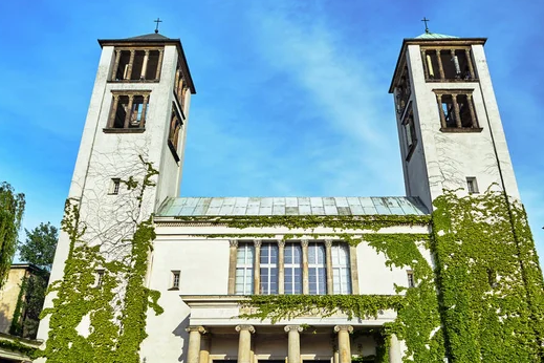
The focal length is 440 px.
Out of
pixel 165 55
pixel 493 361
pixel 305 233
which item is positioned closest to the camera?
pixel 493 361

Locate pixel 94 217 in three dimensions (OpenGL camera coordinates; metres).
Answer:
(-10.34, -2.11, -25.71)

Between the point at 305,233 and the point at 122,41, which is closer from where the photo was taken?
the point at 305,233

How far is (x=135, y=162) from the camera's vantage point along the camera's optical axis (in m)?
27.6

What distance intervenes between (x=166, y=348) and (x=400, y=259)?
13.6m

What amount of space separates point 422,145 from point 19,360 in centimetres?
2566

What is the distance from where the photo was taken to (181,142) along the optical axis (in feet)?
111

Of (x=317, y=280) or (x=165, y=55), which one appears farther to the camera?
(x=165, y=55)

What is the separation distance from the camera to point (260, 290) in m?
24.1

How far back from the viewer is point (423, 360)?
71.3ft

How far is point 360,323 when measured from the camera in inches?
820

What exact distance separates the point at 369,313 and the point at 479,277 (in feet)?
23.3

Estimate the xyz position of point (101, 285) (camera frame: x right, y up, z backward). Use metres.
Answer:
(-9.19, -5.62, -23.70)

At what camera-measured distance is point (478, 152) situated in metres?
27.7

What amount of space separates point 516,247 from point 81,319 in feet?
78.5

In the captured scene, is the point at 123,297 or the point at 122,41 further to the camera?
the point at 122,41

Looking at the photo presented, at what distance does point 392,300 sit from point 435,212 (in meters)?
6.98

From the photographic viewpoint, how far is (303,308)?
21216 mm

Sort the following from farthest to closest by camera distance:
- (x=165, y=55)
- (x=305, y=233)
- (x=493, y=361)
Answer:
(x=165, y=55) > (x=305, y=233) > (x=493, y=361)

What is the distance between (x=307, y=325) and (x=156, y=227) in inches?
427

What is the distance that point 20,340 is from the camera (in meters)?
21.3

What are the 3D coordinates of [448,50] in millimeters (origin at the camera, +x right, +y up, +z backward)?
(13233, 9801, -32291)

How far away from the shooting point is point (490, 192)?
26.3 metres
